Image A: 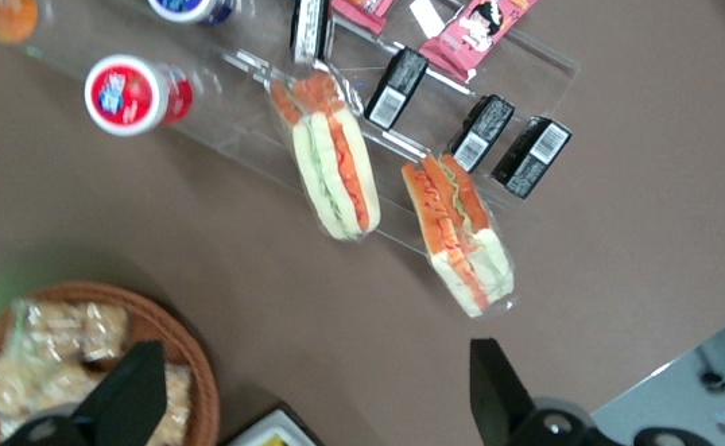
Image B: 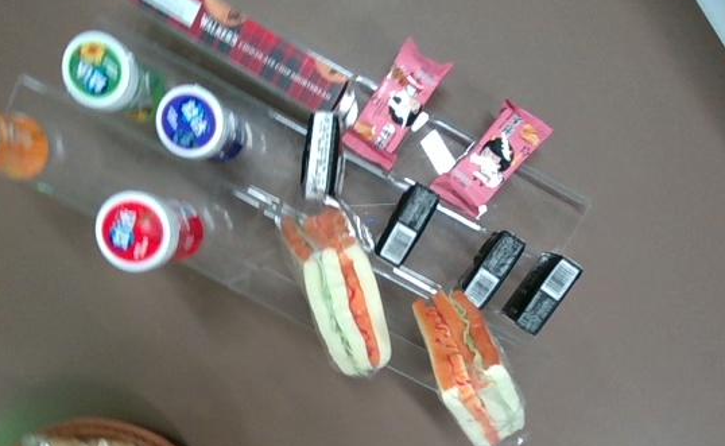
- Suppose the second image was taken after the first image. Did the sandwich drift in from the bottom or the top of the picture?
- The top
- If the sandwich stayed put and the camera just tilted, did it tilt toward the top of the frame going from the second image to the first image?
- No
